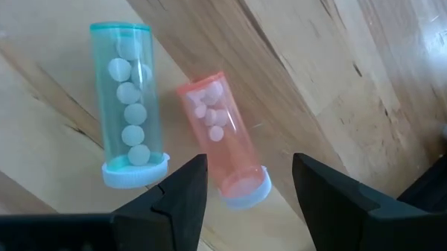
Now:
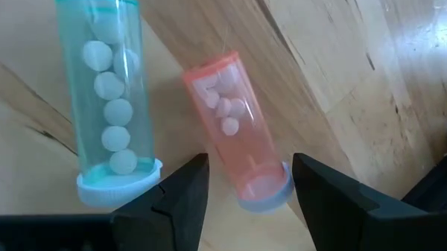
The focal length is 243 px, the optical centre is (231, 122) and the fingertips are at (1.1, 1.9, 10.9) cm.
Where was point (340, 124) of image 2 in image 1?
[331, 126]
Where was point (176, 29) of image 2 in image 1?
[182, 46]
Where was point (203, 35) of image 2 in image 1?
[205, 51]
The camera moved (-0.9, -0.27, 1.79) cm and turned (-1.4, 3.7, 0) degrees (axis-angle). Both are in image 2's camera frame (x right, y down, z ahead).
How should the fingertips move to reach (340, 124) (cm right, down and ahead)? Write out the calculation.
Same point in image 1: (331, 126)
Lens distortion: small
With the camera's turn undone = (331, 126) rotated by (1.4, -3.7, 0) degrees = (313, 120)
Parallax in x = 313 - 340 = -27 px
Pixels from centre = 313 - 231 = 82 px
Depth = (focal length * move right - pixels from centre * move ahead) / parallax = (243 * (-0.9) - 82 * 1.79) / (-27) = (-218.7 - 146.78) / (-27) = -365.48 / (-27) = 13.5 cm
Right of the camera = (x - centre x) * depth / focal length = (340 - 231) * 13.5 / 243 = 6.1 cm
Down from the camera = (y - centre y) * depth / focal length = (124 - 122) * 13.5 / 243 = 0.1 cm
Offset = (right, down, depth) - fingertips = (6.1, 0.1, 13.5) - (1.1, 1.9, 10.9) = (5.0, -1.8, 2.6) cm
Between the fingers? no
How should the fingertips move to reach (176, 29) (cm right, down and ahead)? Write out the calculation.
Same point in image 1: (182, 46)
Lens distortion: small
With the camera's turn undone = (182, 46) rotated by (1.4, -3.7, 0) degrees = (165, 38)
Parallax in x = 165 - 176 = -11 px
Pixels from centre = 165 - 231 = -66 px
Depth = (focal length * move right - pixels from centre * move ahead) / parallax = (243 * (-0.9) - (-66) * 1.79) / (-11) = (-218.7 - (-118.14)) / (-11) = -100.56 / (-11) = 9.1 cm
Right of the camera = (x - centre x) * depth / focal length = (176 - 231) * 9.1 / 243 = -2.1 cm
Down from the camera = (y - centre y) * depth / focal length = (29 - 122) * 9.1 / 243 = -3.5 cm
Offset = (right, down, depth) - fingertips = (-2.1, -3.5, 9.1) - (1.1, 1.9, 10.9) = (-3.2, -5.4, -1.8) cm
Between the fingers? no
